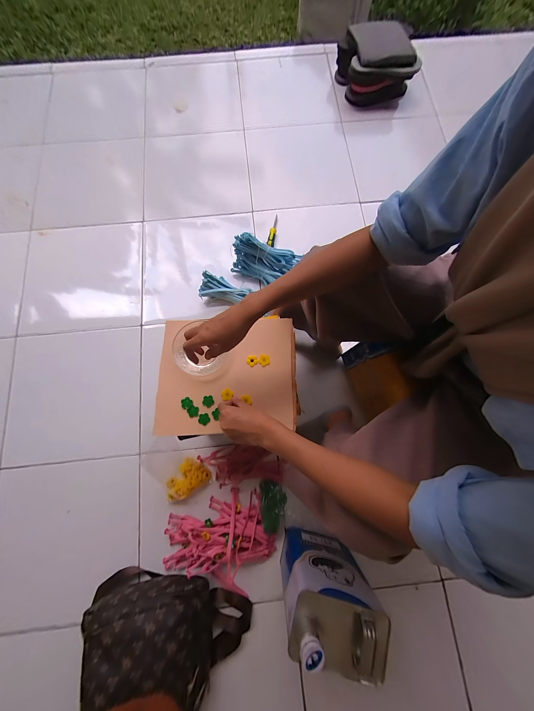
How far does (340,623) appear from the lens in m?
0.45

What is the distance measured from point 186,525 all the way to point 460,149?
2.751ft

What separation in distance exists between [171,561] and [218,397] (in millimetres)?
484

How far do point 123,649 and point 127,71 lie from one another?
190.2 cm

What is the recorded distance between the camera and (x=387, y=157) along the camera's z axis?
3.645ft

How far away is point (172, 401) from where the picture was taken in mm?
483

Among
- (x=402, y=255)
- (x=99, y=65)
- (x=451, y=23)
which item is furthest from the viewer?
(x=451, y=23)

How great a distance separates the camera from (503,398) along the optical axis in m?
0.21

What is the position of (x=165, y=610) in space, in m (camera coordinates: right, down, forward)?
(-0.218, 0.548, 0.514)

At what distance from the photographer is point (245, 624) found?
588 millimetres

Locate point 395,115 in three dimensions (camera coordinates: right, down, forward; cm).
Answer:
(51.7, -96.5, 96.3)

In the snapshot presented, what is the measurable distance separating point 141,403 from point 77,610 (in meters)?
0.51

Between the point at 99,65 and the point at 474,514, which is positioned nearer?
the point at 474,514

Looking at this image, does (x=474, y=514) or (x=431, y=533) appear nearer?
(x=474, y=514)

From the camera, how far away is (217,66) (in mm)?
980

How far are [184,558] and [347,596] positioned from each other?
1.345ft

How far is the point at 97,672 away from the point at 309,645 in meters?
0.42

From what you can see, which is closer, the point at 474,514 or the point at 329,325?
the point at 474,514

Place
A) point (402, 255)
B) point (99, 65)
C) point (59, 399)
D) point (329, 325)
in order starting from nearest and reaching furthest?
point (402, 255) → point (329, 325) → point (59, 399) → point (99, 65)

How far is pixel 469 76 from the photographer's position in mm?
1027

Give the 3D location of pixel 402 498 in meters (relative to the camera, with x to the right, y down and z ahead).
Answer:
(0.150, 0.158, 0.264)

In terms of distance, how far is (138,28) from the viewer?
4.183ft

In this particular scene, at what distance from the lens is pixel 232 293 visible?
0.74m
